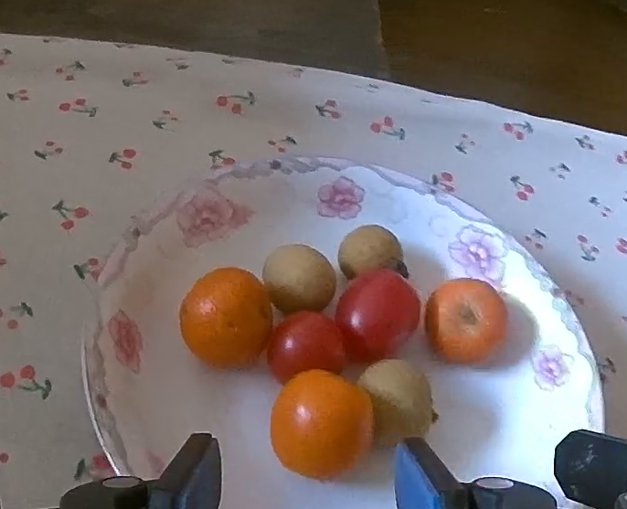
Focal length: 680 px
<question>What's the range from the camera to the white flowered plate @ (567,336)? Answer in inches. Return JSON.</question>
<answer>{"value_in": 10}</answer>
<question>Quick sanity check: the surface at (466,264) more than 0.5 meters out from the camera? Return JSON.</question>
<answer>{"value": false}</answer>
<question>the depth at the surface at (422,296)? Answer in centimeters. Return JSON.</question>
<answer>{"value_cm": 28}</answer>
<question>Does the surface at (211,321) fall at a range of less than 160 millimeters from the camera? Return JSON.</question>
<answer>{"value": false}</answer>
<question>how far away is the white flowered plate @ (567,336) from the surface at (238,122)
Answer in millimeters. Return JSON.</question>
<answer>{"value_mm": 188}</answer>
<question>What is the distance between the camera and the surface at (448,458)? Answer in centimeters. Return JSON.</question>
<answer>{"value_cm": 24}</answer>
